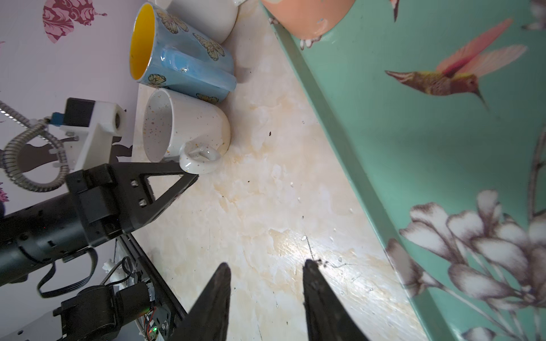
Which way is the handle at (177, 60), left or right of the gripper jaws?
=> My answer: left.
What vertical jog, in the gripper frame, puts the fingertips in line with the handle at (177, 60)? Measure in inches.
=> Move the gripper 3.4 inches up.
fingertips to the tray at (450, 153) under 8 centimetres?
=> no
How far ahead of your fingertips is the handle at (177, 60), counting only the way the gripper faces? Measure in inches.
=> About 6.4 inches along the axis.
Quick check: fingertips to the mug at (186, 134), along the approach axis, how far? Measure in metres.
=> The mug at (186, 134): 0.147 metres.
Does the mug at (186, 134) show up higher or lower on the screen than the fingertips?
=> In the picture, the mug at (186, 134) appears higher than the fingertips.
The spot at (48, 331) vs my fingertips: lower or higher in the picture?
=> In the picture, the spot at (48, 331) appears lower than the fingertips.
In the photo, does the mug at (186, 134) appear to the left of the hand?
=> yes
